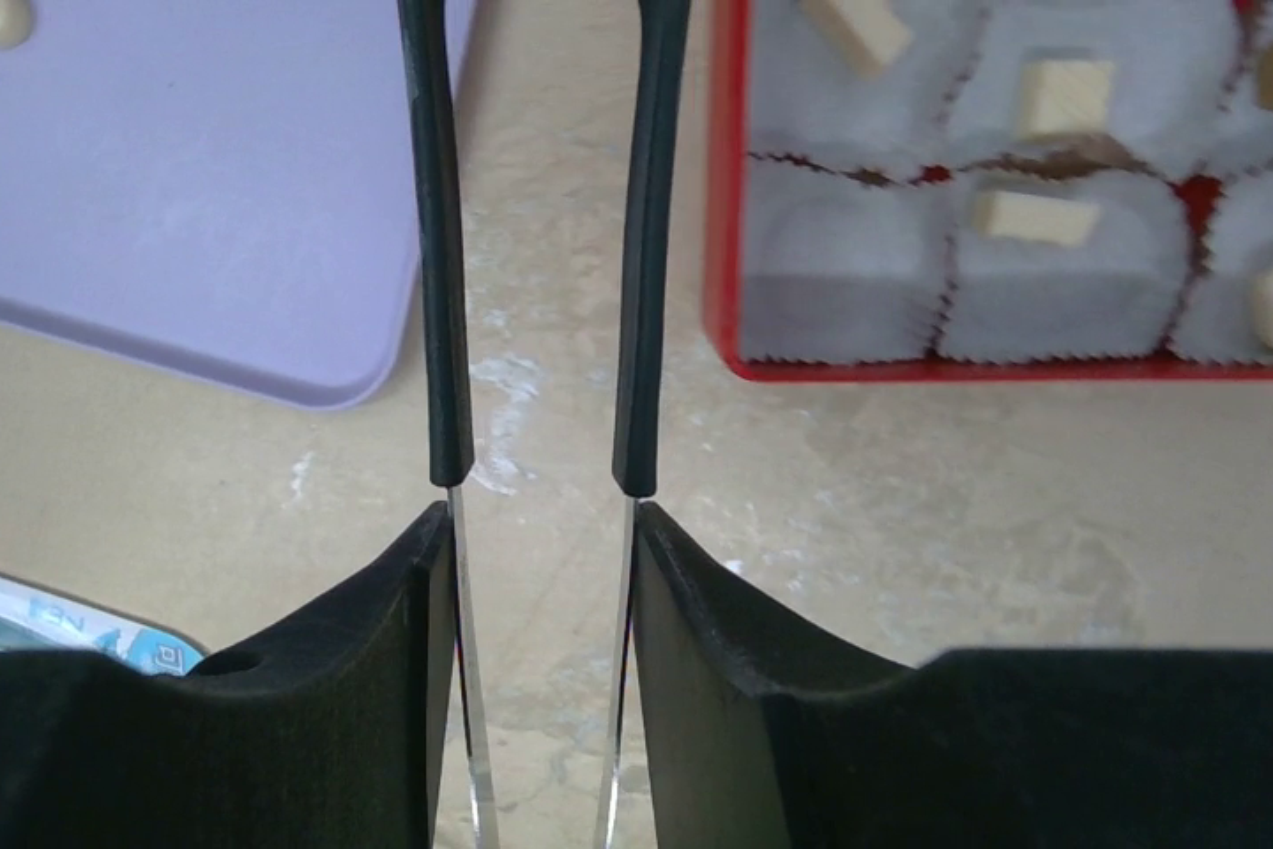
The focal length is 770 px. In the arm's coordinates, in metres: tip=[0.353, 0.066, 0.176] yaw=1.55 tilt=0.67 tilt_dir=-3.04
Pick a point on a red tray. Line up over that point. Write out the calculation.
Red tray: pixel (1160, 367)
Spot straight below the gripper: (589, 381)
Gap right in the picture: about 0.196 m
Gap up in the picture: about 0.013 m
Picture right, in the arm's axes = (cos(yaw), sin(yaw)) = (cos(1.55), sin(1.55)) = (0.021, 1.000)
Picture up, in the arm's axes = (-sin(yaw), cos(yaw)) = (-1.000, 0.021)
Move = gap right * picture right + gap up * picture up = 0.196 * (0.021, 1.000) + 0.013 * (-1.000, 0.021) = (-0.009, 0.196) m
New position = tip + move = (0.353, 0.066) + (-0.009, 0.196) = (0.344, 0.262) m
Length of the move = sqrt((-0.009)^2 + 0.196^2) = 0.196 m
Lined up before the move (within 0.02 m)? 0.196 >= 0.02, so no
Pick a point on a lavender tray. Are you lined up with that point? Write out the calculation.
Lavender tray: pixel (140, 175)
Spot straight below the gripper: (589, 381)
Gap right in the picture: about -0.176 m
Gap up in the picture: about 0.080 m
Picture right, in the arm's axes = (cos(yaw), sin(yaw)) = (cos(1.55), sin(1.55)) = (0.021, 1.000)
Picture up, in the arm's axes = (-sin(yaw), cos(yaw)) = (-1.000, 0.021)
Move = gap right * picture right + gap up * picture up = -0.176 * (0.021, 1.000) + 0.080 * (-1.000, 0.021) = (-0.084, -0.174) m
New position = tip + move = (0.353, 0.066) + (-0.084, -0.174) = (0.269, -0.108) m
Length of the move = sqrt((-0.084)^2 + (-0.174)^2) = 0.193 m
Lined up (within 0.02 m)? 0.193 >= 0.02, so no
